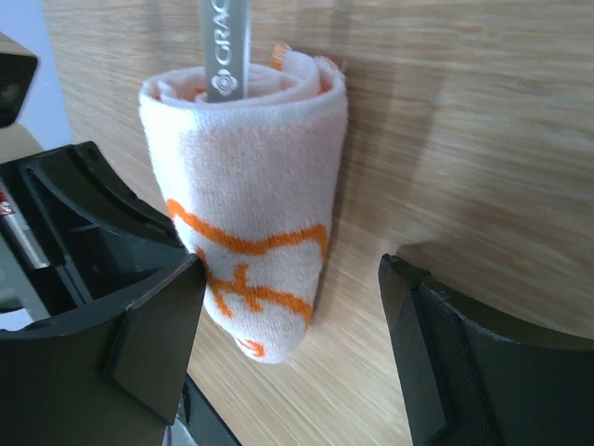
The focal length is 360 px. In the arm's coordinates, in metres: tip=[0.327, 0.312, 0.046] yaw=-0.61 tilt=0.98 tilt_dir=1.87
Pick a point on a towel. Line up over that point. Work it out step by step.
Towel: at (246, 167)
Spot straight below the gripper: (291, 266)
Error right in the image ≈ 0.003 m
Error up in the image ≈ 0.043 m
Image right, in the arm's axes = (cos(yaw), sin(yaw)) = (cos(-0.61), sin(-0.61)) = (0.820, -0.573)
Image up, in the arm's axes = (-sin(yaw), cos(yaw)) = (0.573, 0.820)
Move = error right · image right + error up · image up = 0.003 · (0.820, -0.573) + 0.043 · (0.573, 0.820) = (0.027, 0.034) m
New position = tip + move = (0.327, 0.312) + (0.027, 0.034) = (0.354, 0.346) m
Distance to move = √(0.027² + 0.034²) = 0.043 m
Lined up before moving (within 0.02 m)? 0.043 ≥ 0.02, so no
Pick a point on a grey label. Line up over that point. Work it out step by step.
Grey label: at (225, 18)
Spot straight below the gripper: (291, 266)
Error right in the image ≈ 0.000 m
Error up in the image ≈ 0.088 m
Image right, in the arm's axes = (cos(yaw), sin(yaw)) = (cos(-0.61), sin(-0.61)) = (0.820, -0.573)
Image up, in the arm's axes = (-sin(yaw), cos(yaw)) = (0.573, 0.820)
Move = error right · image right + error up · image up = 0.000 · (0.820, -0.573) + 0.088 · (0.573, 0.820) = (0.050, 0.072) m
New position = tip + move = (0.327, 0.312) + (0.050, 0.072) = (0.377, 0.384) m
Distance to move = √(0.050² + 0.072²) = 0.088 m
Lined up before moving (within 0.02 m)? 0.088 ≥ 0.02, so no
